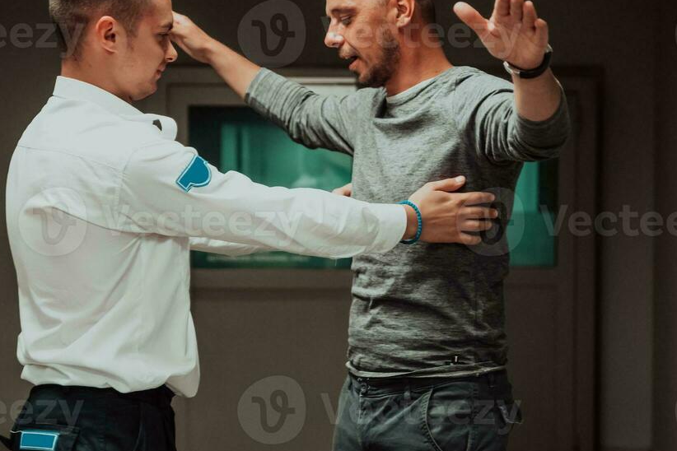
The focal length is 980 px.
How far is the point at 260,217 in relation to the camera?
1.50 m

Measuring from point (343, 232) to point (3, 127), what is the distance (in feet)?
12.2

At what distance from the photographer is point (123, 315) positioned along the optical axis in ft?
4.82

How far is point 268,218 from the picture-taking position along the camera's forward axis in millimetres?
1504

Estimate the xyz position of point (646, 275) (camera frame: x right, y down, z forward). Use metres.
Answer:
(1.51, 0.24, 4.80)

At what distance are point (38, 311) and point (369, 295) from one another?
1.85ft

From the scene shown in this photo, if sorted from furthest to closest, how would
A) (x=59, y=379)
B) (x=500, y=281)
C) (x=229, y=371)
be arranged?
(x=229, y=371), (x=500, y=281), (x=59, y=379)

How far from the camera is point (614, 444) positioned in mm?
4792

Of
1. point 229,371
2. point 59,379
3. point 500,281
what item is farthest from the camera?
point 229,371

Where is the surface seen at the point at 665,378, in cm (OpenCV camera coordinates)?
(152, 71, 456)

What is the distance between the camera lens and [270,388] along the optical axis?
4.53 metres

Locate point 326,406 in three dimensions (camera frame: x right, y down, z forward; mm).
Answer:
(-56, 840, 4525)

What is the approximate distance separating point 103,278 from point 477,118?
65 centimetres

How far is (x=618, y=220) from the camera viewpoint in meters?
4.80

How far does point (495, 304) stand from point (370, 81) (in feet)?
1.51

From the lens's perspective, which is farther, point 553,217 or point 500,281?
point 553,217

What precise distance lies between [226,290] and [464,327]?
294 centimetres

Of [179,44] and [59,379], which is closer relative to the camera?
[59,379]

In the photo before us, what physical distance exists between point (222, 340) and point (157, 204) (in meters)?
3.13

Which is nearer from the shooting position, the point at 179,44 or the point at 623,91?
the point at 179,44

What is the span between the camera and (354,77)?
4.42 metres

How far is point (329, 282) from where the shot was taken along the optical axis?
14.8 ft

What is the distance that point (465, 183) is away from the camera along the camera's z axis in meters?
1.66
